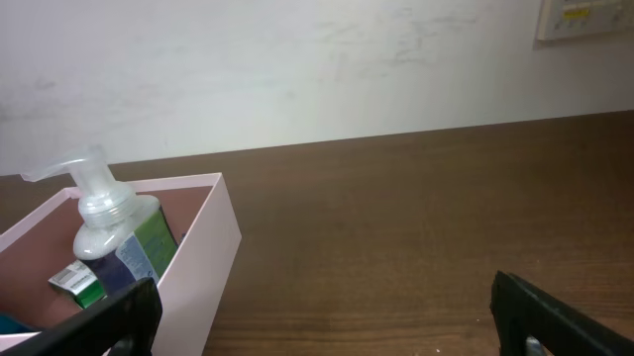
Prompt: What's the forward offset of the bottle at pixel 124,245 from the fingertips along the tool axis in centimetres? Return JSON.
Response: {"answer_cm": 13.7}

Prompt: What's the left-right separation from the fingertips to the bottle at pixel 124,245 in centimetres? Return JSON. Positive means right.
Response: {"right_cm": -15.4}

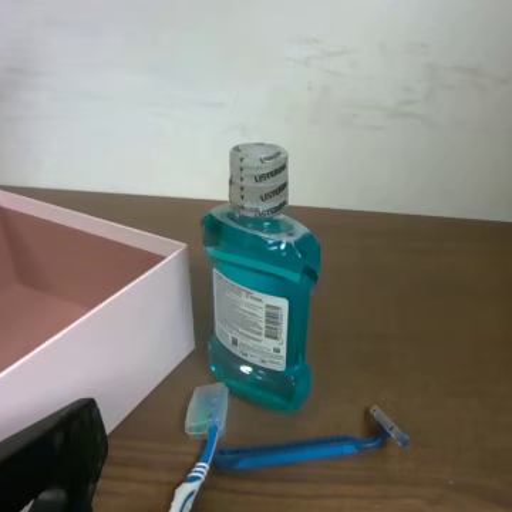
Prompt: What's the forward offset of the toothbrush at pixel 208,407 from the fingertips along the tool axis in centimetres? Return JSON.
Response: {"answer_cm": 16.0}

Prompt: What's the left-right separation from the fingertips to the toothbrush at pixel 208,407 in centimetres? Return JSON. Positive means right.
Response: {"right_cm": -7.8}

